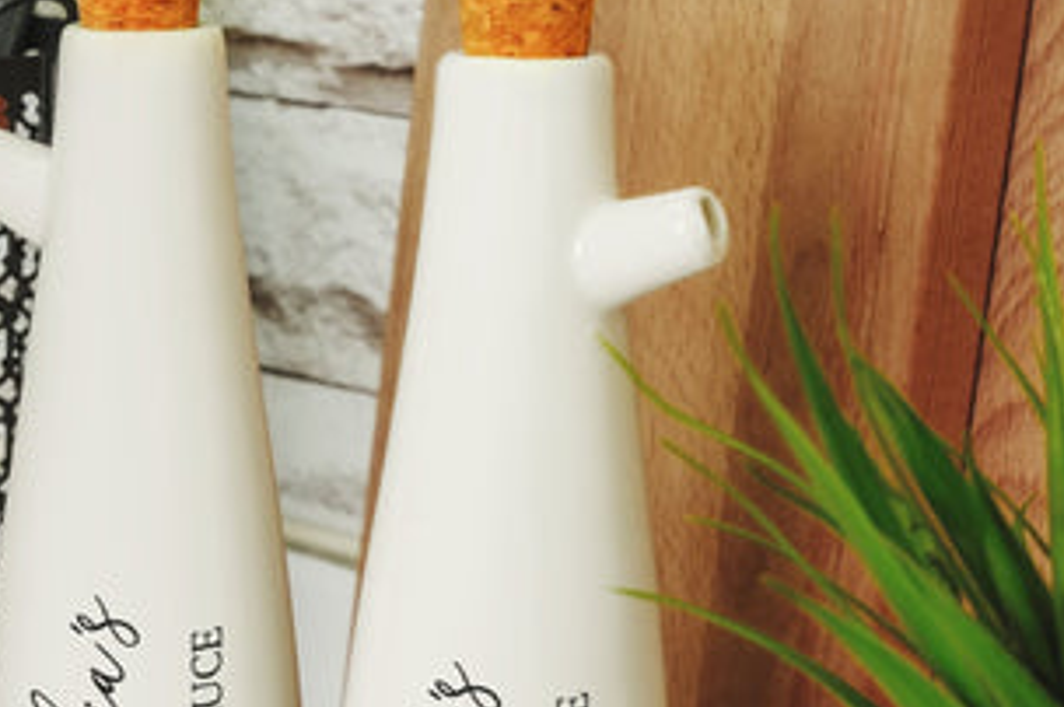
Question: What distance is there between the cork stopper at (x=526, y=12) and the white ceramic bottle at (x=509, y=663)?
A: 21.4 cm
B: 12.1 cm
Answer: B

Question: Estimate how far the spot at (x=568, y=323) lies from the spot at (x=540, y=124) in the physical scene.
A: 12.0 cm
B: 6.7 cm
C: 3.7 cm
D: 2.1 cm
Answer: C

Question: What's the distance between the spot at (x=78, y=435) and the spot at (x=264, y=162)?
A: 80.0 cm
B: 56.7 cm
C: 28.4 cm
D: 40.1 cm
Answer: C

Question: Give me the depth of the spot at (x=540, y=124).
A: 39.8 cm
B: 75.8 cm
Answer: B

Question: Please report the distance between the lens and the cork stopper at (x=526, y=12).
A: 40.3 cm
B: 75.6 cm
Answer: B

